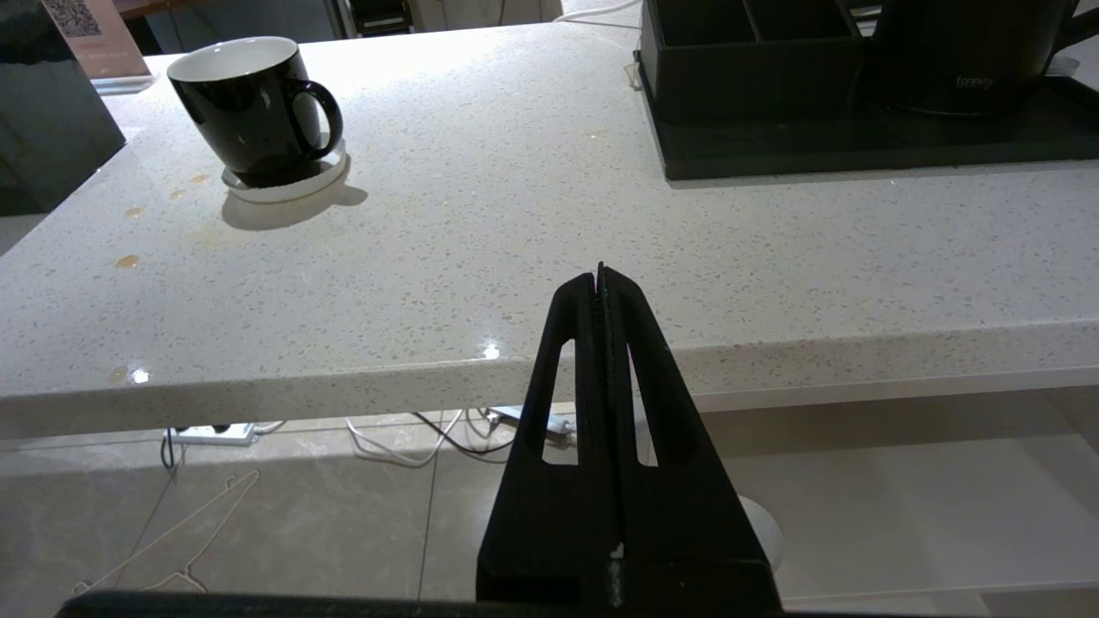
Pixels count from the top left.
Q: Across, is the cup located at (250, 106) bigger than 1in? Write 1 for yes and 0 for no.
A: 1
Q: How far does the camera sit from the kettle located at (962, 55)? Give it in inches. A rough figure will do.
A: approx. 17in
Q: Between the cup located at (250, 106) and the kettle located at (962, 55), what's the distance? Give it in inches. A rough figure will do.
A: approx. 21in
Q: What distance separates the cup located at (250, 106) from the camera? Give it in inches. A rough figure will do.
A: approx. 15in
